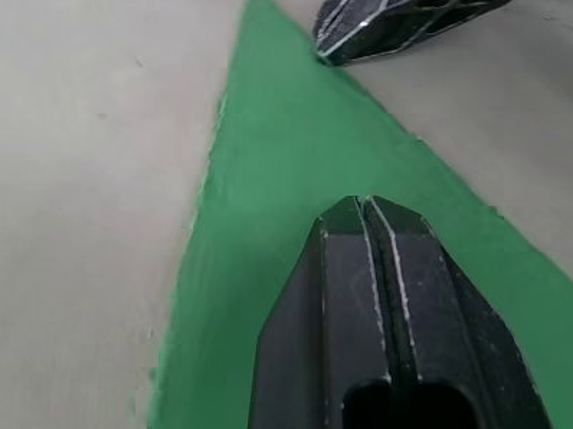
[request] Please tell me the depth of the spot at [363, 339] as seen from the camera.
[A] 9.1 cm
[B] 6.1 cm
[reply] B
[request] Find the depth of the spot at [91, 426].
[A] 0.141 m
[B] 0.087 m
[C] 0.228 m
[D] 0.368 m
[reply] B
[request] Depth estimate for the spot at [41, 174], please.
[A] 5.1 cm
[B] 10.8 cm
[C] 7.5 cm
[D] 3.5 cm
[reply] B
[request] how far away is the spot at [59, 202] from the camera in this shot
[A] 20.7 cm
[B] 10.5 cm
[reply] B
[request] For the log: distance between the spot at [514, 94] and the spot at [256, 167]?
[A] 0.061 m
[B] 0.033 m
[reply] A
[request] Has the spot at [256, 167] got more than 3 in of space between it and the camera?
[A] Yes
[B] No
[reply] A
